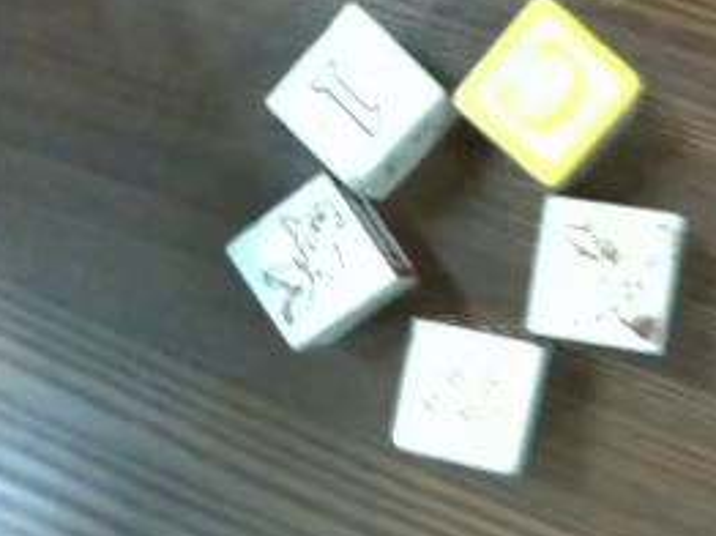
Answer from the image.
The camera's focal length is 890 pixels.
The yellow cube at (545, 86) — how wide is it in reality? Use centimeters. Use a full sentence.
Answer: The width across the yellow cube at (545, 86) works out to 3.2 cm.
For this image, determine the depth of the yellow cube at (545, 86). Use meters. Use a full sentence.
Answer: Measured from the camera, the yellow cube at (545, 86) is 0.189 m away.
